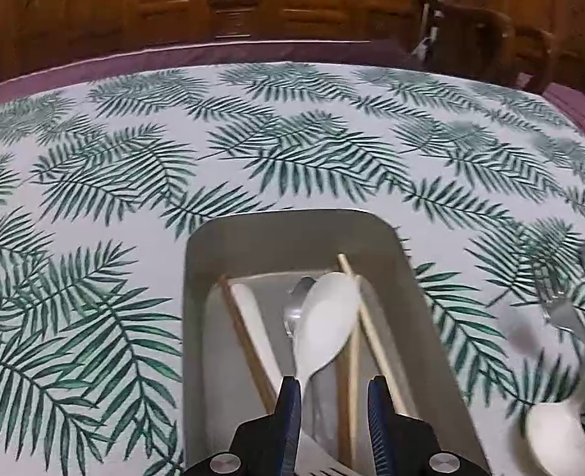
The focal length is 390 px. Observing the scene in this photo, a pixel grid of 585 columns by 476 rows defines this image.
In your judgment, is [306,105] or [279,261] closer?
[279,261]

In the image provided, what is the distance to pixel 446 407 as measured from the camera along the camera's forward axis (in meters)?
0.17

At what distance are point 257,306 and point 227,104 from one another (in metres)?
0.32

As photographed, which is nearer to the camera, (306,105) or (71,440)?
(71,440)

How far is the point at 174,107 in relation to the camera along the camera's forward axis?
477 mm

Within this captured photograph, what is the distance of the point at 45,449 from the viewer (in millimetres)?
171

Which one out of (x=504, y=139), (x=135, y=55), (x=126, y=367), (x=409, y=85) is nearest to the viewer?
(x=126, y=367)

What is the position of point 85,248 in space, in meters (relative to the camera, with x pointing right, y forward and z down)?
(-0.168, 0.288, 0.004)

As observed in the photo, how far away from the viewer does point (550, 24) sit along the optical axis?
1.12 meters

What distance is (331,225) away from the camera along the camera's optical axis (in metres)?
0.25

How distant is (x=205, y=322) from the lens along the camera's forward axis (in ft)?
0.78

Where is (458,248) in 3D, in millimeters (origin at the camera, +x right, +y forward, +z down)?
(136, 303, 6)

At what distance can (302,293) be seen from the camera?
236mm

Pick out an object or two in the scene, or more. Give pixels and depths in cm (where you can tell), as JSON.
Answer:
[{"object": "grey tray", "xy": [195, 315]}, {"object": "white spoon", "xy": [327, 315], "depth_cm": 22.0}, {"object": "white fork", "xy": [330, 470], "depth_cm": 16.7}]

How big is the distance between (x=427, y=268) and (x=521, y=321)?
83 mm

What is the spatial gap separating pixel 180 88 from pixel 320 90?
0.20m

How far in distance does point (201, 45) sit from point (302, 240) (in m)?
1.03

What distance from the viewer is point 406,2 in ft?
3.63
